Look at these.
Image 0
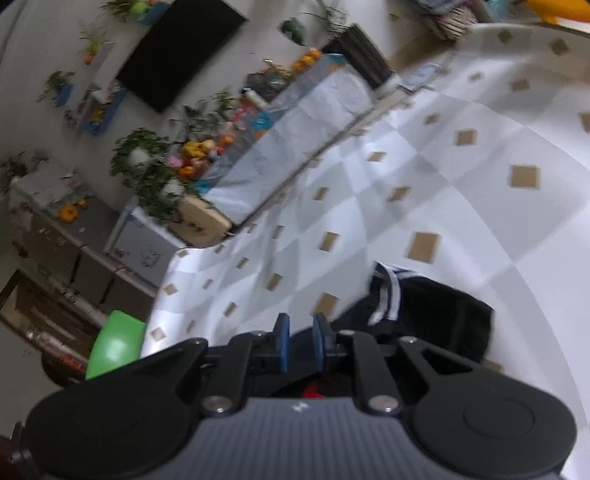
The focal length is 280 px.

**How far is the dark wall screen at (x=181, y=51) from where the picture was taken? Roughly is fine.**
1.4 metres

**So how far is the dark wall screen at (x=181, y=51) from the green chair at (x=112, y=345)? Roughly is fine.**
1.7 metres

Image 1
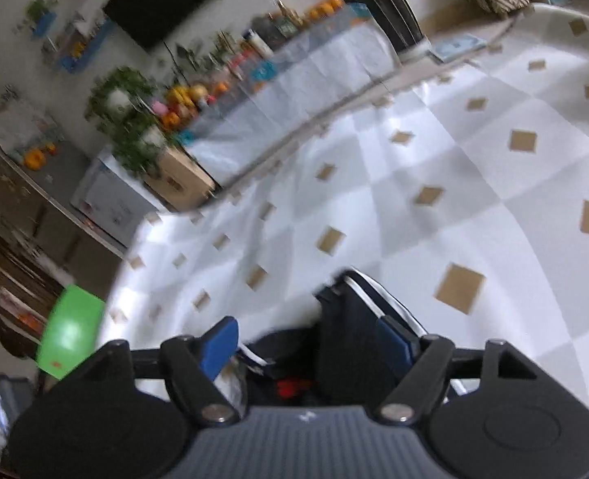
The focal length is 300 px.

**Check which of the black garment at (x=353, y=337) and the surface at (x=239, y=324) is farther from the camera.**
The surface at (x=239, y=324)

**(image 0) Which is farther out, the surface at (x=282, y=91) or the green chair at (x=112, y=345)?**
The surface at (x=282, y=91)

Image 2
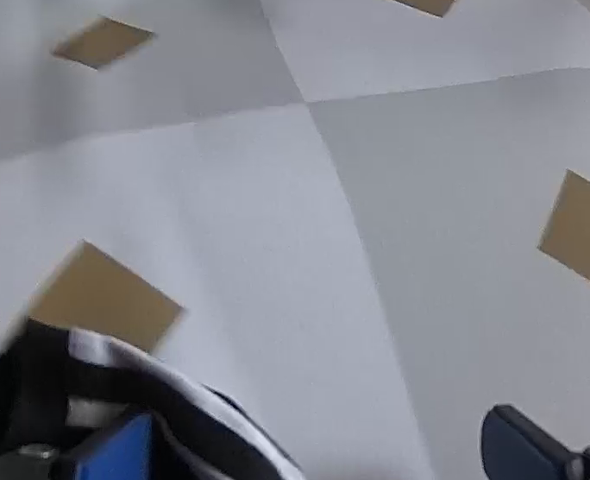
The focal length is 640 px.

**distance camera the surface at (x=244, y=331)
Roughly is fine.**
0.2 metres

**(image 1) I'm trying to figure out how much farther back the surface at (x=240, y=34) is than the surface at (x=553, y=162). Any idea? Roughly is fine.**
1.2 metres

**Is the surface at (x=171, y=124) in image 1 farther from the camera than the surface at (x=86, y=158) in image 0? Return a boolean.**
False

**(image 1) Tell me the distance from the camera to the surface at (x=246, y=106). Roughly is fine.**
1.5 metres

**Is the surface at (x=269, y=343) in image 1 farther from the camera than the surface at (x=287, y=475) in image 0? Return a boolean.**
True

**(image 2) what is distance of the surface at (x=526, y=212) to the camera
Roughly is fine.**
0.2 metres

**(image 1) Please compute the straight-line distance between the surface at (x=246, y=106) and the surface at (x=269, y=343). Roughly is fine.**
1.4 metres

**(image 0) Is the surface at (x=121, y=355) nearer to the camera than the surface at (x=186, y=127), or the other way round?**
The surface at (x=121, y=355)

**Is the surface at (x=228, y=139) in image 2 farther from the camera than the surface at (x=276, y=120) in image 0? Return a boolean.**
False

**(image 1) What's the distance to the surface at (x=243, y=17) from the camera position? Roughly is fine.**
1.4 metres

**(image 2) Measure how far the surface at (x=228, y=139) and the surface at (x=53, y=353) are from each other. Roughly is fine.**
0.1 metres

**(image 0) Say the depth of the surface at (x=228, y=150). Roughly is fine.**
1.6 metres

